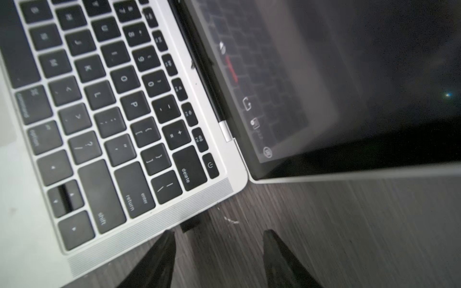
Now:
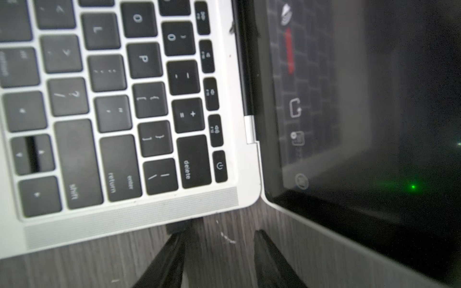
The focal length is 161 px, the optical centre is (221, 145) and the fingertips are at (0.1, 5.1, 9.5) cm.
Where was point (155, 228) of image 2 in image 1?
[174, 230]
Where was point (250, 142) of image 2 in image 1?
[228, 140]
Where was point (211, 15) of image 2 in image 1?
[175, 61]
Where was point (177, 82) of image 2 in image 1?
[162, 113]
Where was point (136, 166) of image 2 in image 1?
[146, 184]
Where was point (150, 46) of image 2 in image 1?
[137, 94]
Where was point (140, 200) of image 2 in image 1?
[155, 210]
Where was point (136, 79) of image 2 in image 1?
[131, 120]
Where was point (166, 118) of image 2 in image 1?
[160, 141]
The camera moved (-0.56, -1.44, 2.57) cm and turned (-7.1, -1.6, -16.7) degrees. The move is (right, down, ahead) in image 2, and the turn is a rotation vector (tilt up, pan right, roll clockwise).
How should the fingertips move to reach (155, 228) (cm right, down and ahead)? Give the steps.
Match in image 1: (174, 230)
Lens distortion: small
Without the rotation = (174, 230) rotated by (7.1, 1.6, 16.7) degrees = (163, 190)
Shift in y = 190 − 228 = -38 px
Pixels from centre = 190 − 145 = 45 px
Depth = (focal length × move down − pixels from centre × move ahead) / shift = (161 × (-1.44) − 45 × 2.57) / (-38) = (-231.84 − 115.65) / (-38) = -347.49 / (-38) = 9.1 cm
Right of the camera ≈ -3.8 cm
Down from the camera ≈ 4.4 cm
From the fingertips = (right, down, depth) − fingertips = (-3.8, 4.4, 9.1) − (0.1, 5.1, 9.5) = (-3.9, -0.7, -0.4) cm
Between the fingers? maybe
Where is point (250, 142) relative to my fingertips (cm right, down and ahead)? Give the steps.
Match in image 1: (228, 140)
Lens distortion: small
Without the rotation = (228, 140) rotated by (7.1, 1.6, 16.7) degrees = (237, 123)
Shift in y = 123 − 142 = -19 px
Pixels from centre = 123 − 145 = -22 px
Depth = (focal length × move down − pixels from centre × move ahead) / shift = (161 × (-1.44) − (-22) × 2.57) / (-19) = (-231.84 − (-56.54)) / (-19) = -175.3 / (-19) = 9.2 cm
Right of the camera = (x − centre x) × depth / focal length = (250 − 221) × 9.2 / 161 = 1.7 cm
Down from the camera = (y − centre y) × depth / focal length = (142 − 145) × 9.2 / 161 = -0.2 cm
From the fingertips = (right, down, depth) − fingertips = (1.7, -0.2, 9.2) − (0.1, 5.1, 9.5) = (1.6, -5.3, -0.3) cm
Between the fingers? no
